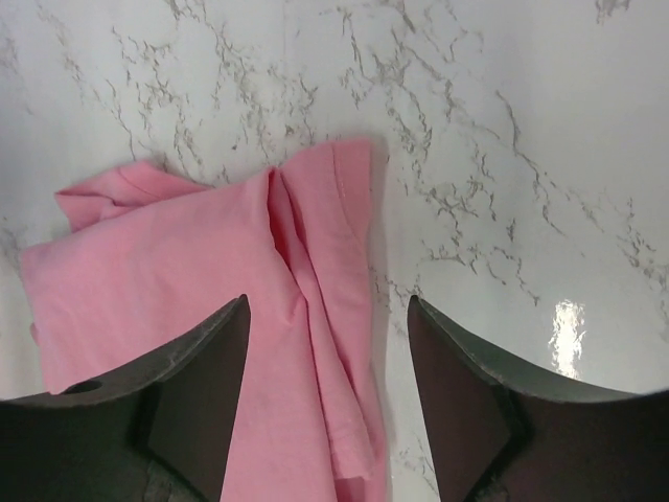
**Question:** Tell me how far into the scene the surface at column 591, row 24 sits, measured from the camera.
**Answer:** It's about 0.17 meters away.

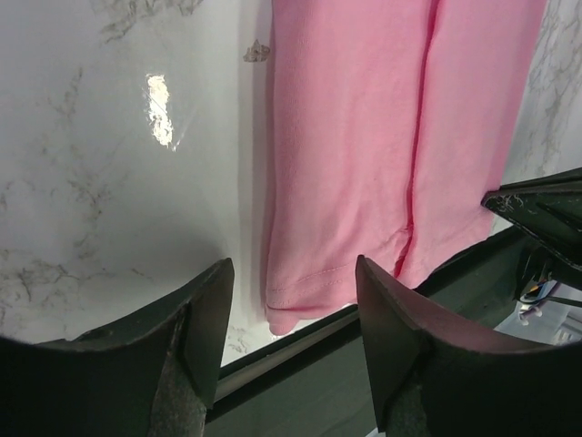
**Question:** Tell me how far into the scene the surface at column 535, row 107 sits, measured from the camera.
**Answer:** It's about 0.29 meters away.

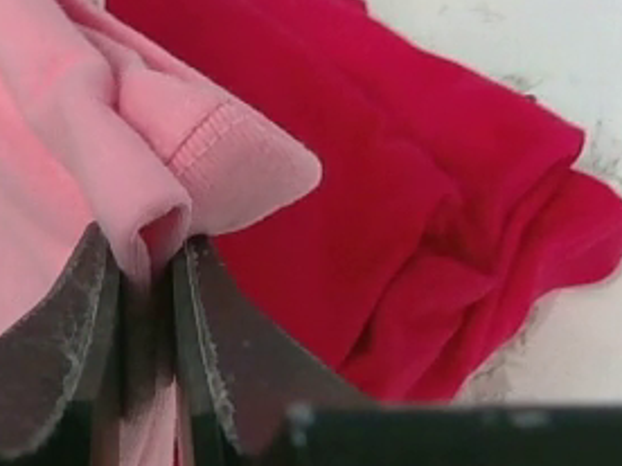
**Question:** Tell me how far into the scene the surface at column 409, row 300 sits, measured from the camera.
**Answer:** It's about 0.29 meters away.

